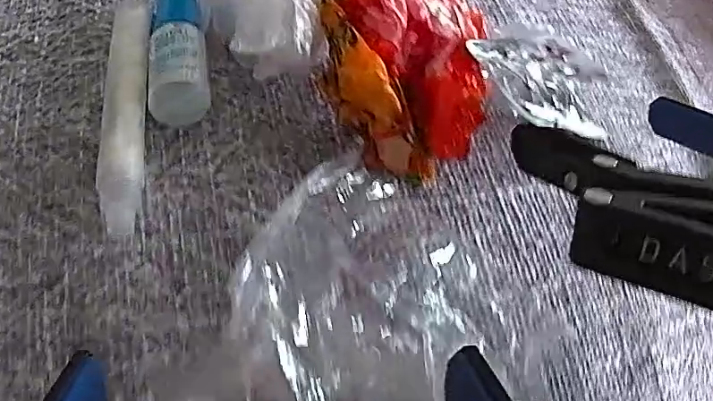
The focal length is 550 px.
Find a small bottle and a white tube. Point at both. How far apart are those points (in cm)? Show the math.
Small bottle: pixel (177, 23), depth ≈ 17.2 cm
White tube: pixel (123, 120), depth ≈ 15.7 cm
Difference in the image plane ≈ 3.7 cm
Depth difference = 17.2 − 15.7 = 1.5 cm
Total distance = √(difference in the image plane² + depth difference²) = √(3.7² + 1.5²) = 4.0 cm
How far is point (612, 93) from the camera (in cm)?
23.5
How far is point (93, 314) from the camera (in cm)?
13.8
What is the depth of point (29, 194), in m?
0.15
